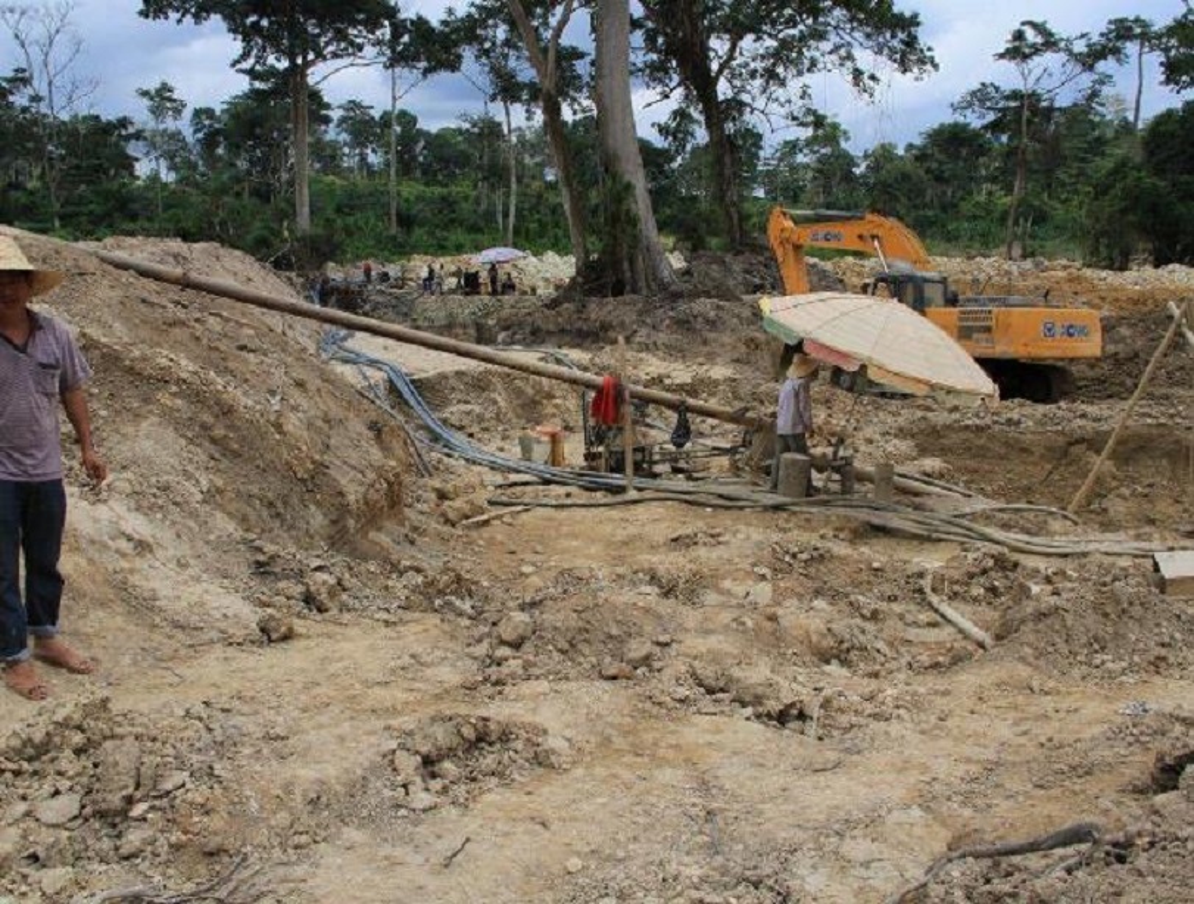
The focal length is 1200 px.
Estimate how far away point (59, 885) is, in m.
3.44
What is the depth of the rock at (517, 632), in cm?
555.1
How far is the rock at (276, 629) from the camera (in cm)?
521.5
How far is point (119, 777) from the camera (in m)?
3.83
